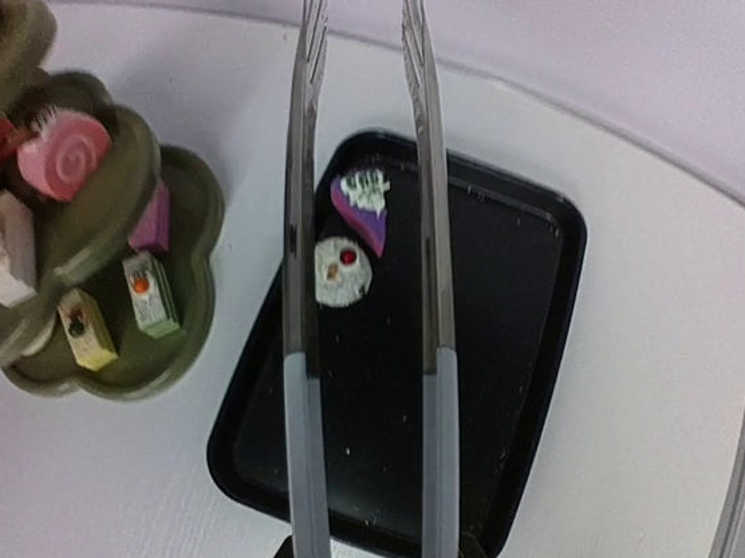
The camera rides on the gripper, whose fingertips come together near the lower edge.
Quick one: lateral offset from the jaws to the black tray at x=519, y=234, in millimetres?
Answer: 130 right
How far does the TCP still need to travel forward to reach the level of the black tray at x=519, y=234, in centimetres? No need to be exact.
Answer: 34
